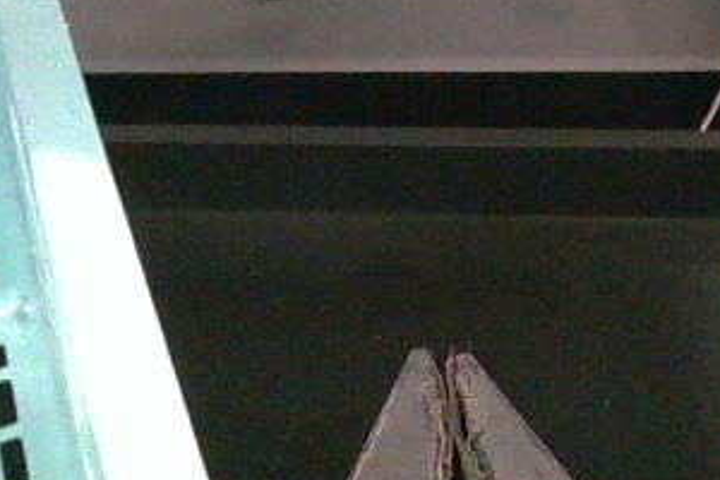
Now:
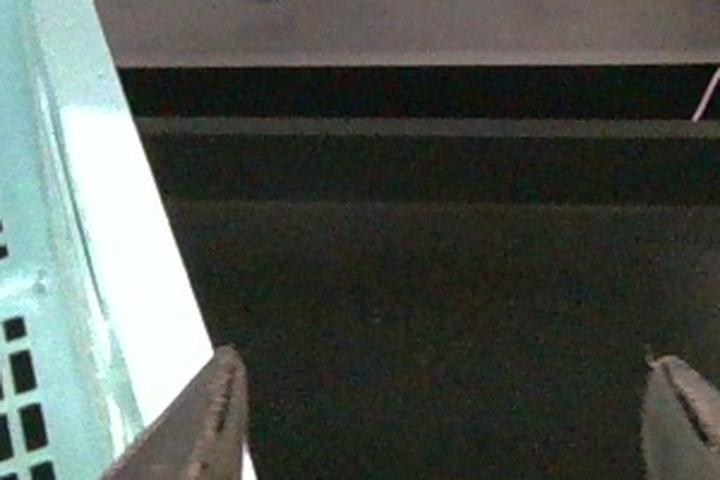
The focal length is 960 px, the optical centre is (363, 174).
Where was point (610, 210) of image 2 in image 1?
[616, 221]
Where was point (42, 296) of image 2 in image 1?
[24, 323]
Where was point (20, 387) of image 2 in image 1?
[0, 421]
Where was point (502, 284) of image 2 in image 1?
[505, 299]
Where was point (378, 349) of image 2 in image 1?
[377, 367]
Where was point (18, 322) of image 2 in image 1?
out of view
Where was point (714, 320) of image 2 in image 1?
out of view
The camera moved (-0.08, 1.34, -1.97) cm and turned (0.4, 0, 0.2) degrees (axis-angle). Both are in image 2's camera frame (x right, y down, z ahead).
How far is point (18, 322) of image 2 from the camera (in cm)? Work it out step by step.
In image 1: out of view, so can't triangulate
Depth ≈ 41.2 cm
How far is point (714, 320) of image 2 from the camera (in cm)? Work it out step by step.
In image 1: out of view, so can't triangulate
Depth ≈ 67.0 cm
